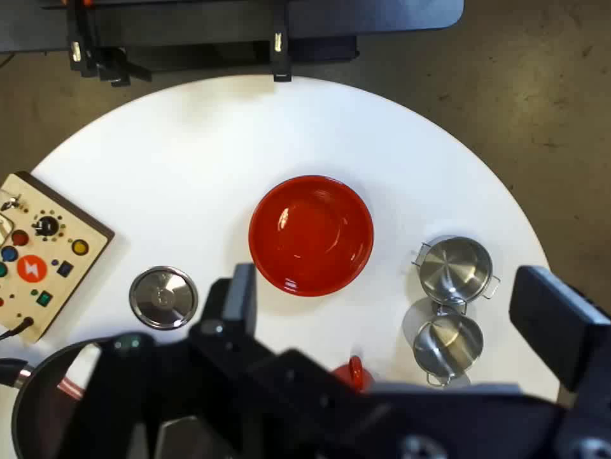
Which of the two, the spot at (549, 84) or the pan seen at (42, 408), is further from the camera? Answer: spot at (549, 84)
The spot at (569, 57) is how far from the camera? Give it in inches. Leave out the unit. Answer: 53.1
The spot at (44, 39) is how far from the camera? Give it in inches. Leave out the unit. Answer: 21.7
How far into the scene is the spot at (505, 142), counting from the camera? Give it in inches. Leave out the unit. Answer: 54.8
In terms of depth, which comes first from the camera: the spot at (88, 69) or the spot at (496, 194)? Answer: spot at (88, 69)
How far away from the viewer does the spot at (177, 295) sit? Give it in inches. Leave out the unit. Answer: 26.2
